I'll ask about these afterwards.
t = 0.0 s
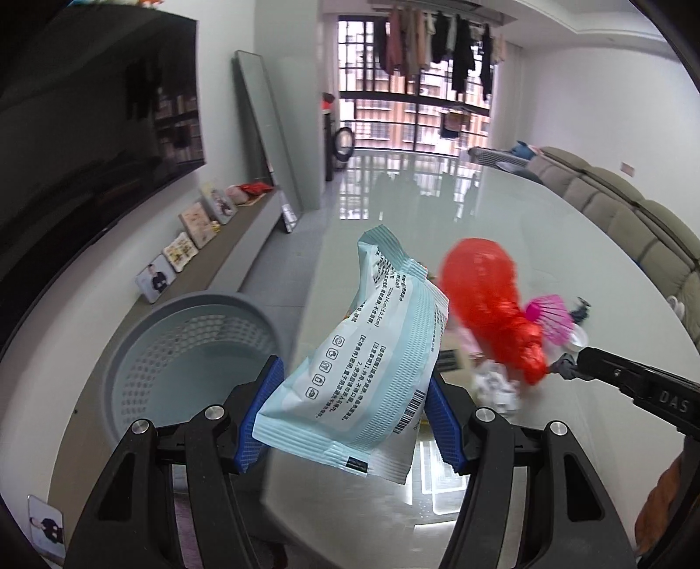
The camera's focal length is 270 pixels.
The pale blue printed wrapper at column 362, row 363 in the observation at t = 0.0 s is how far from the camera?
9.3 centimeters
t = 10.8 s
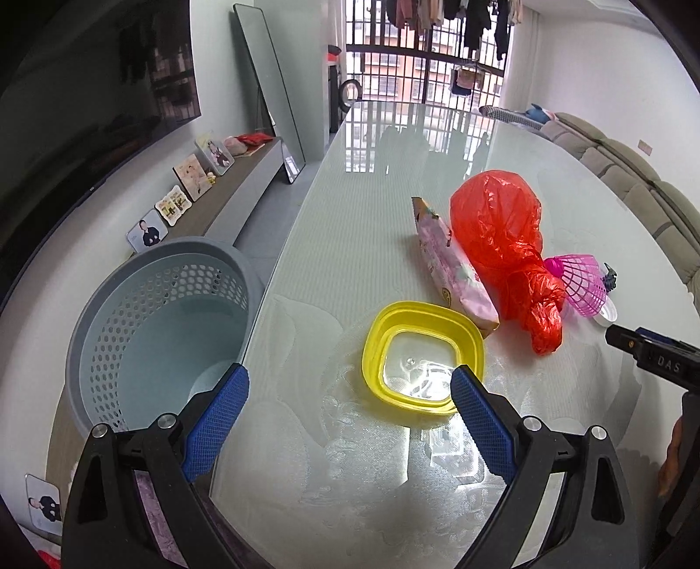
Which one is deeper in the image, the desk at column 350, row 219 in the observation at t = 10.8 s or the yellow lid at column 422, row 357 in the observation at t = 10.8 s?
the desk
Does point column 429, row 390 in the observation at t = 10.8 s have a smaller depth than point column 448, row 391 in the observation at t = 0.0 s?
no
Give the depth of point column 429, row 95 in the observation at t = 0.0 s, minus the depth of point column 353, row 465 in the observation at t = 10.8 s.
292.4 centimeters
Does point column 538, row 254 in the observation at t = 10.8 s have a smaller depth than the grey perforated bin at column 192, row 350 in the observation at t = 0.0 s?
yes
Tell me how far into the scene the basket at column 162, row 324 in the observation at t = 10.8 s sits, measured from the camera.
33.0 centimeters
